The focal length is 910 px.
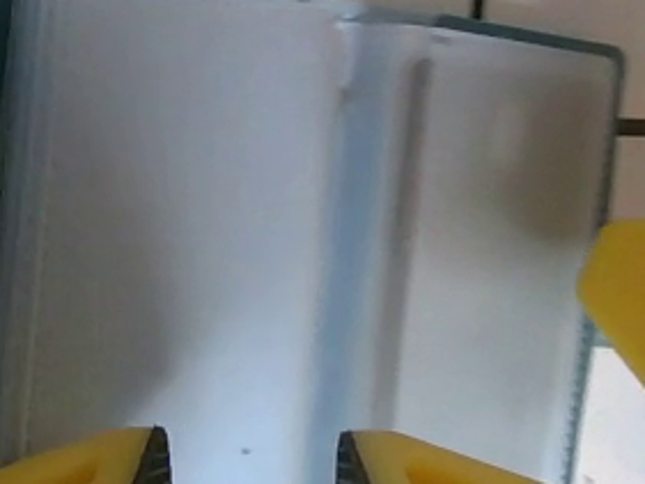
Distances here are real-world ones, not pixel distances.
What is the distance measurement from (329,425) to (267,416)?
2.4 cm

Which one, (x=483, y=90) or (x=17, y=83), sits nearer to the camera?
(x=17, y=83)

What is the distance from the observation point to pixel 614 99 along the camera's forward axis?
18.5 centimetres

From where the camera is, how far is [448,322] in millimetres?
153

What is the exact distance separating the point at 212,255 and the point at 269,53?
24mm

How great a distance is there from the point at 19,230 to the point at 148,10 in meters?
0.025

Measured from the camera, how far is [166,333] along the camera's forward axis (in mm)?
99

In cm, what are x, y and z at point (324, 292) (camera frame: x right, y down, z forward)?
(0.0, 0.7, 13.3)

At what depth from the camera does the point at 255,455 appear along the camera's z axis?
0.117 meters

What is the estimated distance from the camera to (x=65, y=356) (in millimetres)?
88

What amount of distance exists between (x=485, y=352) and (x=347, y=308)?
35 millimetres

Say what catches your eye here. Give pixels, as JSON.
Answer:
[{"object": "clear sleeve page", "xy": [166, 251]}]

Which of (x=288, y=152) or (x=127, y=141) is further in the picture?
(x=288, y=152)

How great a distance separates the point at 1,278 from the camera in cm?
8.3

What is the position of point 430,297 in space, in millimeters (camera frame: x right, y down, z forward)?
(17, 8, 149)

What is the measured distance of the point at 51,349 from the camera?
0.087m

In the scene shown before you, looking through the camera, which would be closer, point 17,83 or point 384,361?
point 17,83

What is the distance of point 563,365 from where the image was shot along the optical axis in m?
0.183
